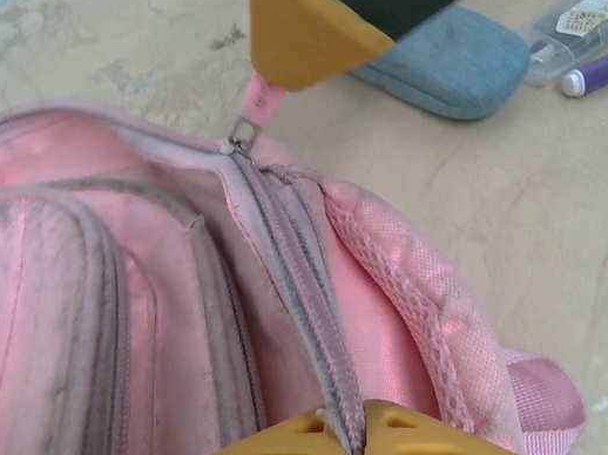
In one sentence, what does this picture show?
It shows yellow grippers at the zip of a pink backpack, with a blue-grey pouch and a few other items on the pale surface behind it.
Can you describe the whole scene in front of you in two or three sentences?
A worn pink backpack with grey zip edging and a padded mesh strap takes up much of the view. A yellow gripper finger is at the pink zipper pull at the top, and more yellow gripper parts are at the zip near the bottom edge. Behind the bag, on a pale surface, are a blue-grey pouch, a clear plastic case and a purple and white marker.
How far sideways must you move the gripper to be aligned with the blue-grey pouch at pixel x=448, y=59 (mm)? Reply in plain English.
The left-right offset of the blue-grey pouch at pixel x=448, y=59 with respect to the end effector is 52 mm right.
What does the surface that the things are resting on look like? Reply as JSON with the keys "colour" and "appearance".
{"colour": "beige", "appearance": "pale, with some darker marks"}
